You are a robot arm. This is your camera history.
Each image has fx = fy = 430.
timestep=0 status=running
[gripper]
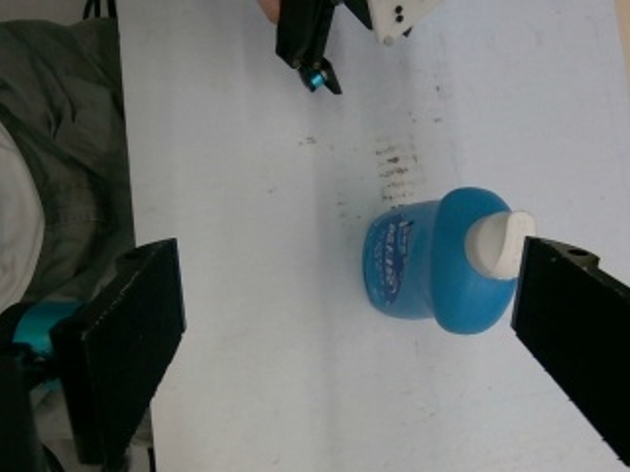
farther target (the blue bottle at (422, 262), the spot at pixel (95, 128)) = the spot at pixel (95, 128)
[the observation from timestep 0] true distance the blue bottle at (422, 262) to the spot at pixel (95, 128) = 32.7 cm
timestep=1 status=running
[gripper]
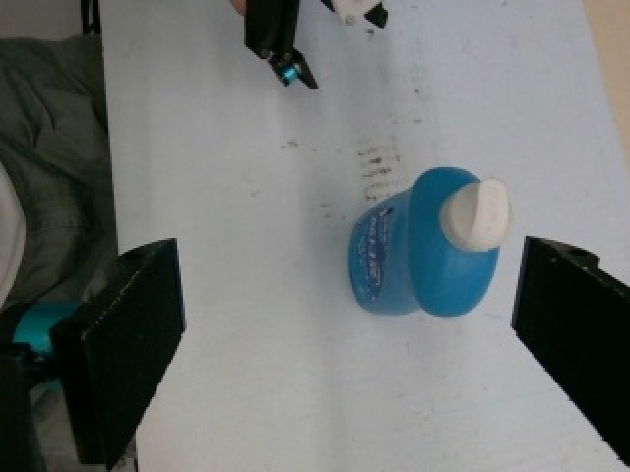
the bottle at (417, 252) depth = 22.9 cm
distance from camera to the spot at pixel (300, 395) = 36.3 cm
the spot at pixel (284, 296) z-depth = 37.4 cm
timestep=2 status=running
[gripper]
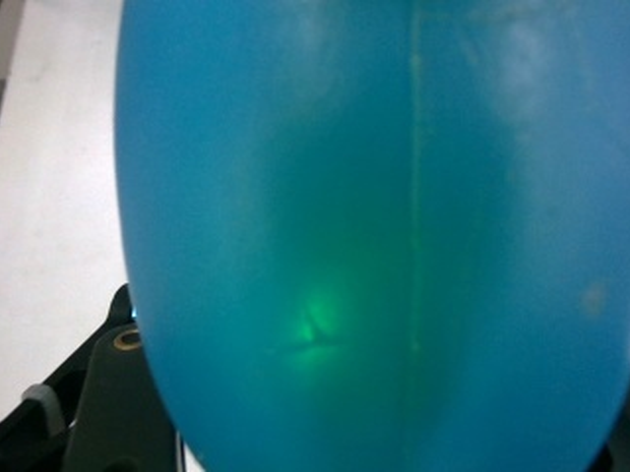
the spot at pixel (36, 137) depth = 27.5 cm
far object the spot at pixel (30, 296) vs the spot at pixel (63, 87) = the spot at pixel (63, 87)
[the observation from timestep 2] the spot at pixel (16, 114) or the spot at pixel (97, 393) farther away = the spot at pixel (16, 114)
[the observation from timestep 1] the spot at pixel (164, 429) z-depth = 34.3 cm
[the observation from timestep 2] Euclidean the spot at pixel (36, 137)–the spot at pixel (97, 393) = 27.3 cm
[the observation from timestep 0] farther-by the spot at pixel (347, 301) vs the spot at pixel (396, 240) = 8.0 cm
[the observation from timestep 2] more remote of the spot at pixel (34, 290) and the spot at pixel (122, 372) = the spot at pixel (34, 290)
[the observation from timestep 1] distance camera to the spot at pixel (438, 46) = 43.8 cm
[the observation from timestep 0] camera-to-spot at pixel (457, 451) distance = 39.1 cm
